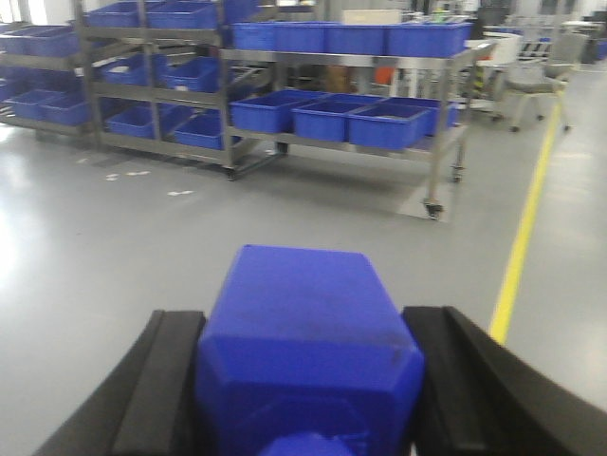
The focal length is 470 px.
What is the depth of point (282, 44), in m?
2.729
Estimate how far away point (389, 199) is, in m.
2.809
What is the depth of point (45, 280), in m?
2.117
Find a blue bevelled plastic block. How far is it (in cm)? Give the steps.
Location: (308, 351)
Opposite edges: (198, 351), (419, 351)
Apparent size = 419 − 198 = 221 px
True size ≈ 4.1 cm
Distance = focal length × true size / apparent size = 470 × 4.1 / 221 = 8.7 cm
